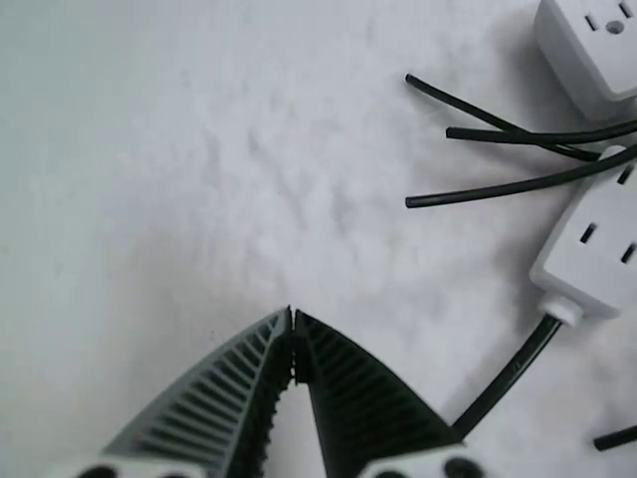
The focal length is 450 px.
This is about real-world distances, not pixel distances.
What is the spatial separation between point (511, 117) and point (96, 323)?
0.192 m

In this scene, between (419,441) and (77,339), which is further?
(77,339)

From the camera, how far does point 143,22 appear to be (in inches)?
9.79

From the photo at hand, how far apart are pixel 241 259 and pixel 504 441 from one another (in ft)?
0.379

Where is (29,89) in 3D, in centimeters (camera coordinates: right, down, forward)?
(-16.8, -8.7, 26.1)

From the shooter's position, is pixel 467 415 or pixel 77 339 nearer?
pixel 467 415

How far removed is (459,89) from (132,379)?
7.00 inches

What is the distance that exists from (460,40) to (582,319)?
0.393 feet

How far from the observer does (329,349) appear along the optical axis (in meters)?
0.112

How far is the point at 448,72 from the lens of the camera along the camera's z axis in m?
0.186

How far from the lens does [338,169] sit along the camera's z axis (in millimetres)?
187

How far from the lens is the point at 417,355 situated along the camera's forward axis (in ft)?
0.514

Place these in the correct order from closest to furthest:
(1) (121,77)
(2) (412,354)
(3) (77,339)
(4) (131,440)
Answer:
(4) (131,440)
(2) (412,354)
(3) (77,339)
(1) (121,77)

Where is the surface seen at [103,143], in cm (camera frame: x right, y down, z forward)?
(-11.0, -4.9, 23.0)

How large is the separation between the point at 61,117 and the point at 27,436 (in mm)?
161

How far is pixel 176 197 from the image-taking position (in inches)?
8.13

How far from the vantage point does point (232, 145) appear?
0.677ft

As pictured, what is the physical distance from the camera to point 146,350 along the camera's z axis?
0.614 feet

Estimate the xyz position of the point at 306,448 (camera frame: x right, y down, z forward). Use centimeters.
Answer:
(-0.5, 7.3, 15.8)

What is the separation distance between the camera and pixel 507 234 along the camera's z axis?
0.525 ft

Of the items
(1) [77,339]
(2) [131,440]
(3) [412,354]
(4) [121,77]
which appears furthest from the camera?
(4) [121,77]

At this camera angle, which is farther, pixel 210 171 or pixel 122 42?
pixel 122 42

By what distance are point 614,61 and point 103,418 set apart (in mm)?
230
